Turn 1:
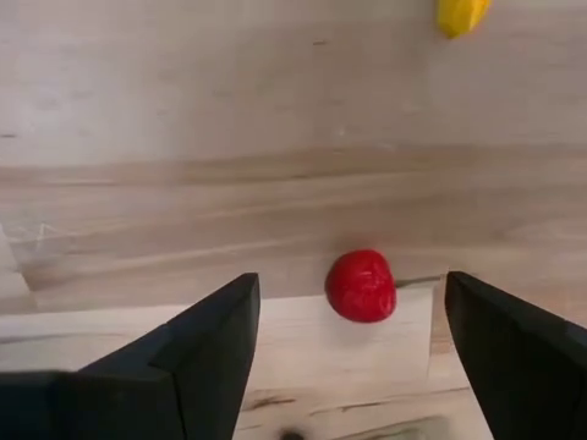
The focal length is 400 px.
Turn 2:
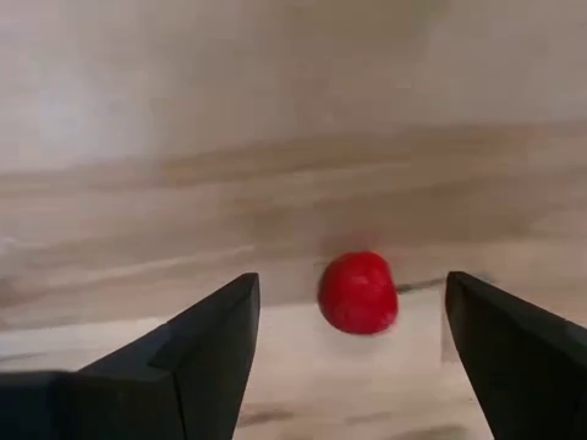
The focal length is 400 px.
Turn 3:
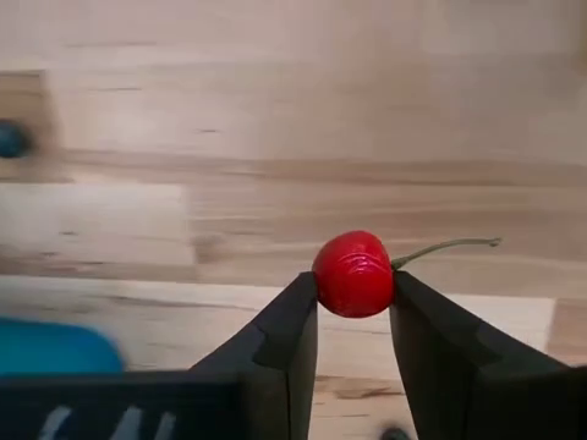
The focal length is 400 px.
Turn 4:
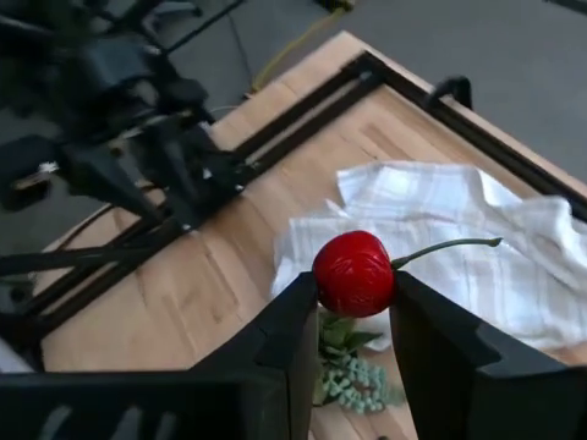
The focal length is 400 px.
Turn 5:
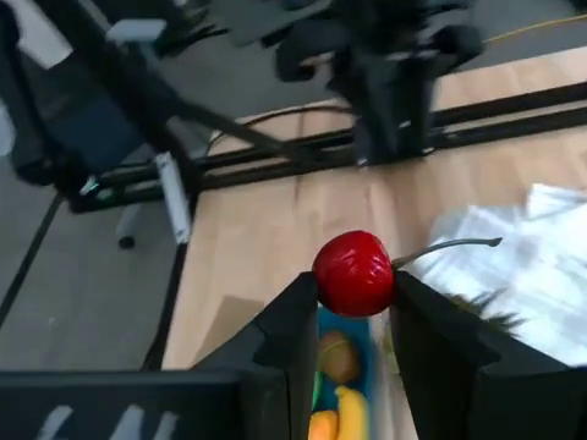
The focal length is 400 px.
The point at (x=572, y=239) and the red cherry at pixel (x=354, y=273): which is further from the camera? the point at (x=572, y=239)
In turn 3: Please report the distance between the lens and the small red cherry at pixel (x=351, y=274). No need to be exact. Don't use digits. four inches
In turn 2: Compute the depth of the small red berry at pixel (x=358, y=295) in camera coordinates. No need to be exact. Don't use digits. four inches
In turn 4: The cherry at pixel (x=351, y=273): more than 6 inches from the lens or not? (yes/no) no
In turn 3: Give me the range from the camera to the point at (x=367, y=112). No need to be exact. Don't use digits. five inches
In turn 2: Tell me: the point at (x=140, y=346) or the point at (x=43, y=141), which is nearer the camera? the point at (x=140, y=346)
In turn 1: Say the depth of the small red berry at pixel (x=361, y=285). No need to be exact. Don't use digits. five inches
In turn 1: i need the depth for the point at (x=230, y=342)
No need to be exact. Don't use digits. three inches
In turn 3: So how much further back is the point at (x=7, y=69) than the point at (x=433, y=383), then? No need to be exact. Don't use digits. three inches
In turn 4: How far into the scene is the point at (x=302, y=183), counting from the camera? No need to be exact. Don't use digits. twenty-five inches
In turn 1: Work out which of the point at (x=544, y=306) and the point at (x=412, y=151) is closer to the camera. the point at (x=412, y=151)
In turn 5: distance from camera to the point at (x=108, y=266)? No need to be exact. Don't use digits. seventy-five inches
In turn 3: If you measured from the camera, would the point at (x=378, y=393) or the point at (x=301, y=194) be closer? the point at (x=301, y=194)
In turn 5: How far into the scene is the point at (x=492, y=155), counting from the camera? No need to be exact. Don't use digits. twenty-four inches
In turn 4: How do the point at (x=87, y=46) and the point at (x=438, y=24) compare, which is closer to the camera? the point at (x=87, y=46)
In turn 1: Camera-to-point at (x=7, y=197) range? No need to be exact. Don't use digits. five inches
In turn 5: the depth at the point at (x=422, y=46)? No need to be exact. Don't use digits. twelve inches
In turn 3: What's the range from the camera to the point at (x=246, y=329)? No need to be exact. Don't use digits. three inches
